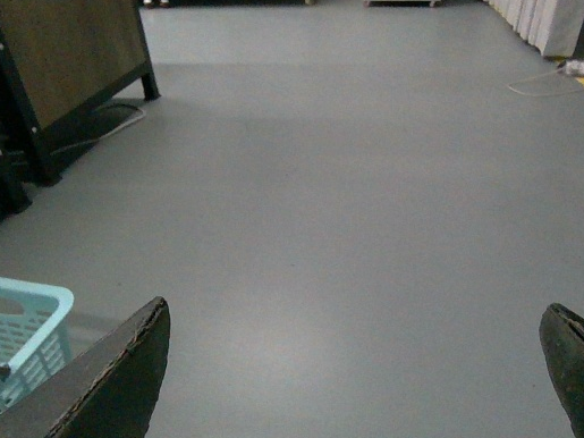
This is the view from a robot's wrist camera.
What's the range from the camera to the surface at (67, 378), in cm? Use a full sentence. -> The surface at (67, 378) appears at a camera distance of 7.6 cm.
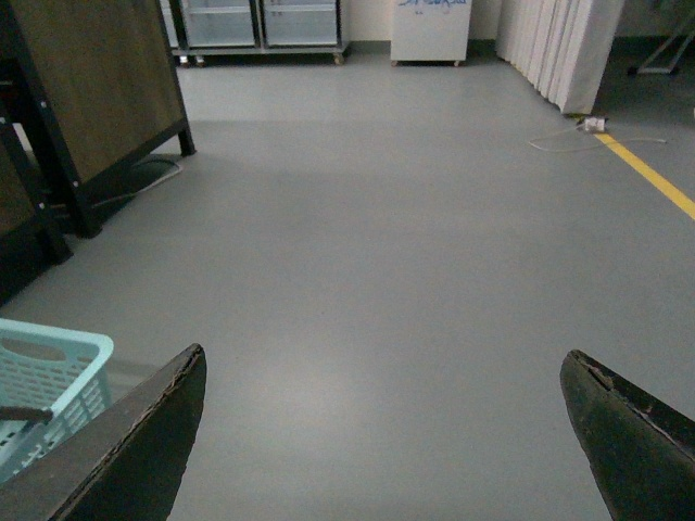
What's the range from the camera to the surface at (61, 479), in cm? Use a full sentence. -> The surface at (61, 479) appears at a camera distance of 6.1 cm.
